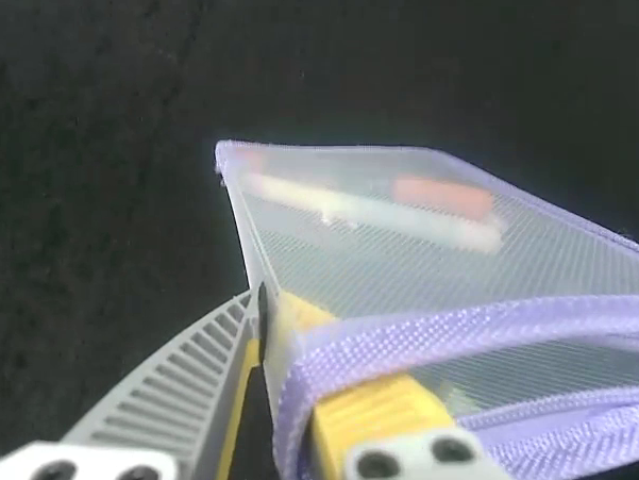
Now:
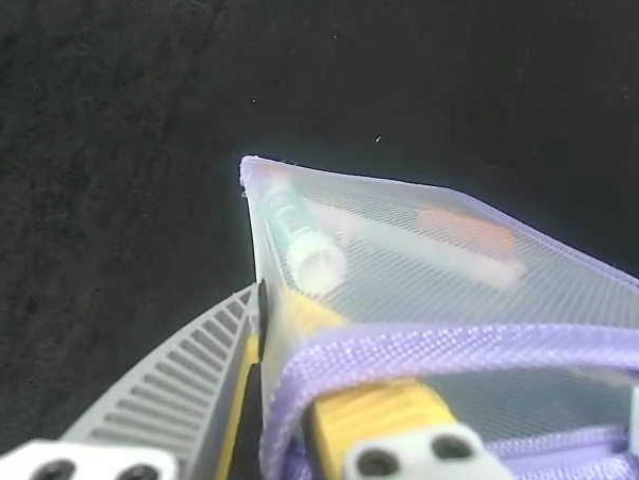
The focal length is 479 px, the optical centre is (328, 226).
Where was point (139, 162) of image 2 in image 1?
[115, 214]
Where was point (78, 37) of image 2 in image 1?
[47, 97]
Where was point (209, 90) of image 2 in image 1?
[180, 138]
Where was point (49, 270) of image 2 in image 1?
[34, 328]
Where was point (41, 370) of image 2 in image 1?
[33, 428]
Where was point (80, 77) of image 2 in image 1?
[52, 135]
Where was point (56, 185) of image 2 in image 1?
[36, 244]
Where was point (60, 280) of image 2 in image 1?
[45, 337]
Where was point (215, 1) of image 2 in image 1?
[179, 50]
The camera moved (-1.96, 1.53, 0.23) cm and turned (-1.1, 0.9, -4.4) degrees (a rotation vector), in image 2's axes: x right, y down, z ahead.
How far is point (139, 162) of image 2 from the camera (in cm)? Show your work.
In image 1: (115, 214)
Lens distortion: small
Without the rotation = (115, 214) rotated by (1.1, -0.9, 4.4) degrees = (108, 188)
Shift in x = 108 - 139 = -31 px
Pixels from centre = 108 - 328 = -220 px
Depth = (focal length · move right - pixels from centre · move ahead) / shift = (479 · (-1.96) - (-220) · 0.23) / (-31) = (-938.84 - (-50.6)) / (-31) = -888.24 / (-31) = 28.7 cm
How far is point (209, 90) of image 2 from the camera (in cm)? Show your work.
In image 1: (180, 138)
Lens distortion: small
Without the rotation = (180, 138) rotated by (1.1, -0.9, 4.4) degrees = (179, 117)
Shift in x = 179 - 209 = -30 px
Pixels from centre = 179 - 328 = -149 px
Depth = (focal length · move right - pixels from centre · move ahead) / shift = (479 · (-1.96) - (-149) · 0.23) / (-30) = (-938.84 - (-34.27)) / (-30) = -904.57 / (-30) = 30.2 cm
